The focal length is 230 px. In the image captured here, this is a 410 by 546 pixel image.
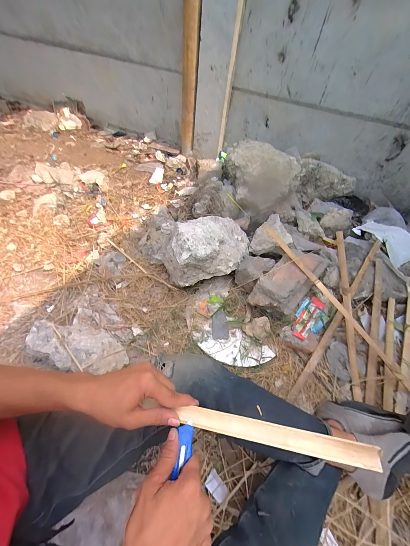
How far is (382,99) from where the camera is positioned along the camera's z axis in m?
1.012

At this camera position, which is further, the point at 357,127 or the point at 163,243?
the point at 357,127

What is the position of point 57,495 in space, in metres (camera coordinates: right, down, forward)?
(-0.225, 0.338, 0.354)

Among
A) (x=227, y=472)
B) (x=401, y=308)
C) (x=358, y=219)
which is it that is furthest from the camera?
(x=358, y=219)

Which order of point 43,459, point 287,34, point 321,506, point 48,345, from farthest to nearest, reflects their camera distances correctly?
point 287,34 > point 48,345 > point 321,506 > point 43,459

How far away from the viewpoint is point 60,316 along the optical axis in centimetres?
82.4

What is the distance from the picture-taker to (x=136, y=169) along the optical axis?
1.356 meters

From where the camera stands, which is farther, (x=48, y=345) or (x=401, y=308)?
(x=401, y=308)

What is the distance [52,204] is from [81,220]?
162 mm

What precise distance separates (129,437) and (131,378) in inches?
6.64

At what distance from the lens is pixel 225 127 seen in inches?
54.11

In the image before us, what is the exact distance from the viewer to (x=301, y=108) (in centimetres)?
117.0

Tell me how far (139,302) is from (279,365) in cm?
54.9

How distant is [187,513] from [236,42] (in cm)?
160.1

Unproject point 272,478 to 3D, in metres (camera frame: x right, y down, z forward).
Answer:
(0.142, 0.433, 0.489)

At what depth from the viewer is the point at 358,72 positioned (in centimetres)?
100.6

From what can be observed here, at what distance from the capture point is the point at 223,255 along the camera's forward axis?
87.3cm

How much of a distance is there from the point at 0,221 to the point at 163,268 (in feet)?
2.456

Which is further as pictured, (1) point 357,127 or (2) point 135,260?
(1) point 357,127

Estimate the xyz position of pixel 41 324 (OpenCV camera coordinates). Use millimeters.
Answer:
(-486, 155, 692)

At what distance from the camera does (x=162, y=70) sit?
123.0cm

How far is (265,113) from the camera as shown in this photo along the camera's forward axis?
1265mm

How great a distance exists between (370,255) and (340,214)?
0.236m
